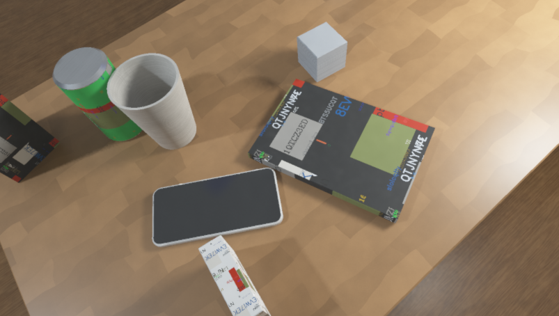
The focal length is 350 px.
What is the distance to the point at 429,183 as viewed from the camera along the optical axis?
43.5cm

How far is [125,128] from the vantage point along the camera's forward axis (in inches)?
19.07

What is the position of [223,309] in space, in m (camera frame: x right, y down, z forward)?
(-0.062, 0.167, 0.387)

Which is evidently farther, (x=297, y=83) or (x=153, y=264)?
(x=297, y=83)

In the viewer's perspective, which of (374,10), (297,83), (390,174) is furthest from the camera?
(374,10)

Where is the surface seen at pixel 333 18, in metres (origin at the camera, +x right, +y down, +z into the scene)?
(0.091, -0.233, 0.590)

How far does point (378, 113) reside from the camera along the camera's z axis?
477 millimetres

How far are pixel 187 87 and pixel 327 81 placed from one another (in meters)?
0.215

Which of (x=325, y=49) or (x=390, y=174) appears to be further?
(x=325, y=49)

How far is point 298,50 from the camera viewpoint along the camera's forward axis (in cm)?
52.4

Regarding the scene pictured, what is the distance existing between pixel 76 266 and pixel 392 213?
1.253 ft

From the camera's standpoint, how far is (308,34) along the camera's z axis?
0.506 metres

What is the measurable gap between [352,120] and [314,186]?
0.107 metres

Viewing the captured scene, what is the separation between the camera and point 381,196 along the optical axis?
1.375 feet

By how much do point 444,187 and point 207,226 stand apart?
0.292 metres

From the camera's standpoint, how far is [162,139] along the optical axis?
0.464 meters

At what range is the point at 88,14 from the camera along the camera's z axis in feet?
5.693
